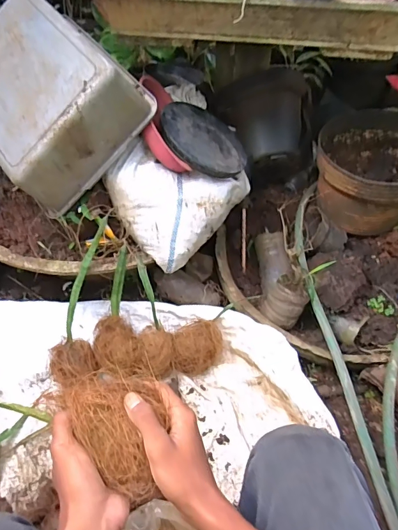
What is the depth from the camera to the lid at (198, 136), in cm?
82.8
